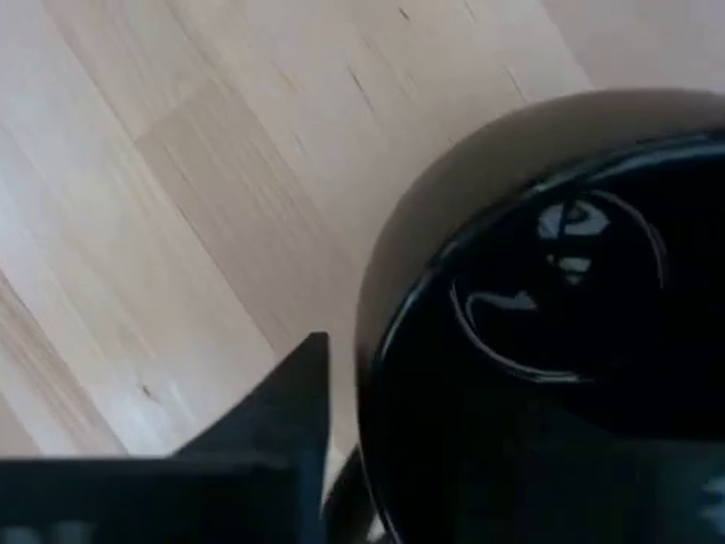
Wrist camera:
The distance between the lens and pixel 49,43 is 17.9 cm.
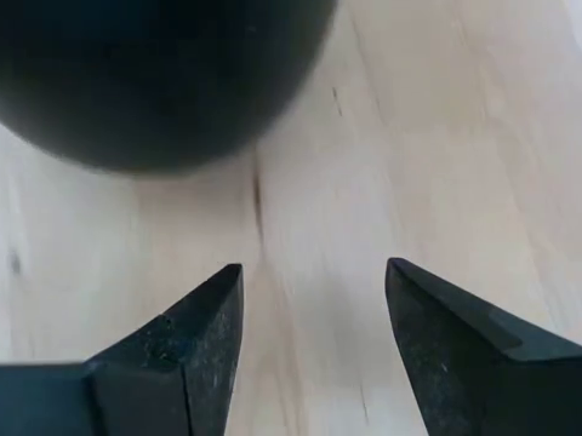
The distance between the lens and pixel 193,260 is 13.9 cm.
